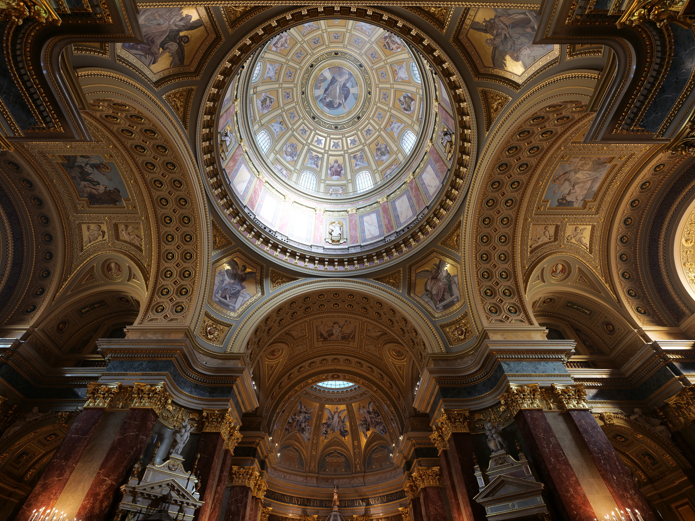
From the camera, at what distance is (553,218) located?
1445 centimetres

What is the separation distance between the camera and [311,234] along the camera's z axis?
64.5 ft

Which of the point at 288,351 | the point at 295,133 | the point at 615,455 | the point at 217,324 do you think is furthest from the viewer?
the point at 295,133

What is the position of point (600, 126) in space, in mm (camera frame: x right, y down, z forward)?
(4845, -2573, 7033)

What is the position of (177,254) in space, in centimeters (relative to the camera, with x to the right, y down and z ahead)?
(-674, -23, 1392)

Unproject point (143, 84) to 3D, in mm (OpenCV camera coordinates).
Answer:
(-5809, -5021, 10000)

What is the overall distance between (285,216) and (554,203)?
12.6 meters

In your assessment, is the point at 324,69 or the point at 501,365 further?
the point at 324,69

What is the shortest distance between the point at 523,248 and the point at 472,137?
4.94 m

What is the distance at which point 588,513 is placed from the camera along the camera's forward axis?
882cm

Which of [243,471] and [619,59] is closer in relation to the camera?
[619,59]

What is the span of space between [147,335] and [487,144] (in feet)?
44.8

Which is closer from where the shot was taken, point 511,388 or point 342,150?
point 511,388

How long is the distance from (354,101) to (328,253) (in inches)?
486

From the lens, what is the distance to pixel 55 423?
470 inches

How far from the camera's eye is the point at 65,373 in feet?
42.7

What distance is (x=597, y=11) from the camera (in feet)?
18.6

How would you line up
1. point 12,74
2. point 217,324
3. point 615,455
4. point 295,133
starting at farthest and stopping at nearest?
1. point 295,133
2. point 217,324
3. point 615,455
4. point 12,74

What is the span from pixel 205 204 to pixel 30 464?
36.8 feet

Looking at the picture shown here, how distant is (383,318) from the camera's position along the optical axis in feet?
57.5

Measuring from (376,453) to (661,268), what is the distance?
2200 centimetres

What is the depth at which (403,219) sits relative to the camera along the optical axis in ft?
61.3

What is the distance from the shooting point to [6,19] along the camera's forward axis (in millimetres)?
4945
